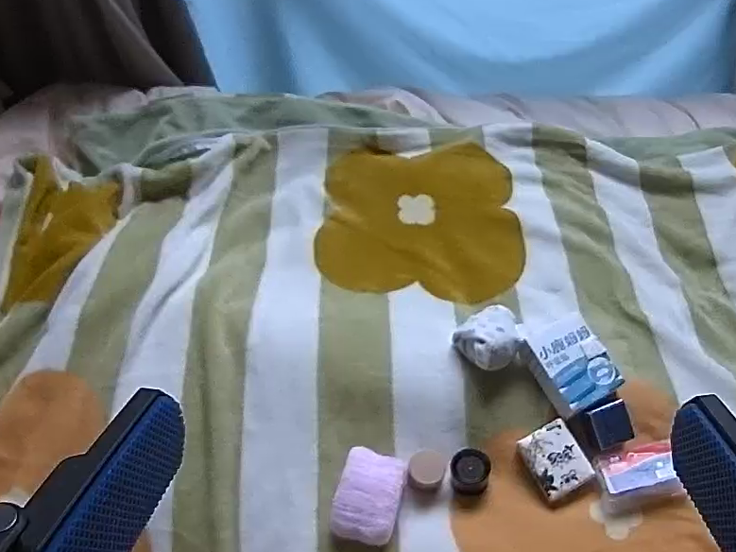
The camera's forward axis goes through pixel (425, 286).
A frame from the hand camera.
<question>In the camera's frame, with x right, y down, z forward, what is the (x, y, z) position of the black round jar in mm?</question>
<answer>33, 191, 466</answer>
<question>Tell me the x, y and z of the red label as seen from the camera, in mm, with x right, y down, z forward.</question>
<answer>171, 193, 438</answer>
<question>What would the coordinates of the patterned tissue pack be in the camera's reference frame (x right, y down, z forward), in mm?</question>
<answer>106, 185, 464</answer>
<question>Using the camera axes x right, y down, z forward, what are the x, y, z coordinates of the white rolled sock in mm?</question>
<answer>55, 84, 545</answer>
